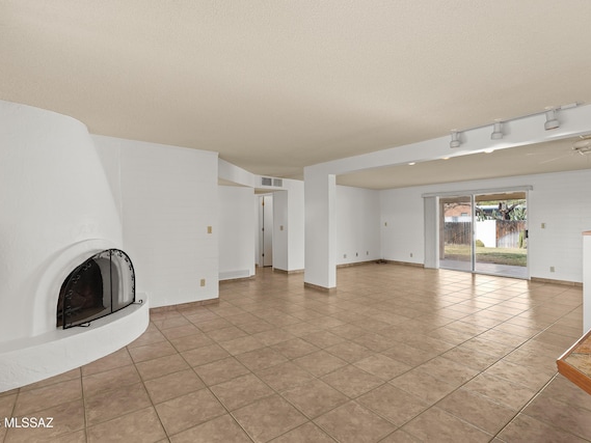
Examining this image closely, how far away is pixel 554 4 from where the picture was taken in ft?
5.28

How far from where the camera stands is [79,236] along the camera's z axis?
3130 mm

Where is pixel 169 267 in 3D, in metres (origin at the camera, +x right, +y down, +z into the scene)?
(-1.91, 0.69, 4.64)

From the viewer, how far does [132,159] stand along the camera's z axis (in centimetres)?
432

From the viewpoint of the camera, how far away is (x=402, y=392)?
241 cm

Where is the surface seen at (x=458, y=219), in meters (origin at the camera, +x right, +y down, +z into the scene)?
(4.72, -0.06, 8.85)

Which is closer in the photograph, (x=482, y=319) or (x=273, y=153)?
(x=482, y=319)

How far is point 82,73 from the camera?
2.35 m

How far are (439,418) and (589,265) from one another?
2281 millimetres

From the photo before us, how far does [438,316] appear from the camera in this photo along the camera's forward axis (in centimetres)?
432

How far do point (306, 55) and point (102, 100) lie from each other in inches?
80.7

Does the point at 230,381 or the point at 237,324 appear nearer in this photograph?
the point at 230,381

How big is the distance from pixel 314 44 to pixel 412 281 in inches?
241

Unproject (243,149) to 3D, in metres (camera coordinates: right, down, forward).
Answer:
(-0.83, -1.14, 4.85)

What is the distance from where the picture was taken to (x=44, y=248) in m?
2.85

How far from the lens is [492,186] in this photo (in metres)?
7.55

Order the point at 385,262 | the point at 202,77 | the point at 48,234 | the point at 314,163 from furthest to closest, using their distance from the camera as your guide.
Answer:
the point at 385,262, the point at 314,163, the point at 48,234, the point at 202,77

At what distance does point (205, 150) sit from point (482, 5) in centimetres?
412

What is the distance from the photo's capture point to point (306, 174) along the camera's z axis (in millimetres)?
6457

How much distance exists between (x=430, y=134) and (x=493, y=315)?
108 inches

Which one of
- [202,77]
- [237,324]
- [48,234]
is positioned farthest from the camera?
[237,324]

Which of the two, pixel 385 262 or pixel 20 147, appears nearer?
pixel 20 147

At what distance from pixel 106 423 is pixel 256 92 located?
2.76m
